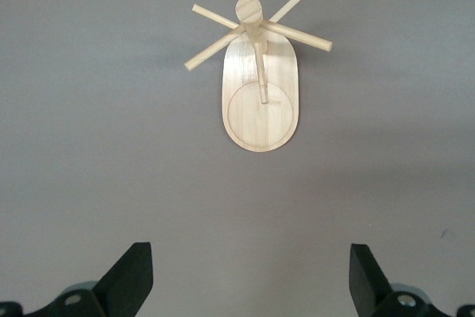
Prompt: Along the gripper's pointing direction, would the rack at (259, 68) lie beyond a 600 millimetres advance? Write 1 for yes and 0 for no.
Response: 0

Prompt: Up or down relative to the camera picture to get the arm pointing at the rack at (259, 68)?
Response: up

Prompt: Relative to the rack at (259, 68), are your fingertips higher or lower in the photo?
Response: lower

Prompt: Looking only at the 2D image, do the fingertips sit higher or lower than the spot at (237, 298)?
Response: higher

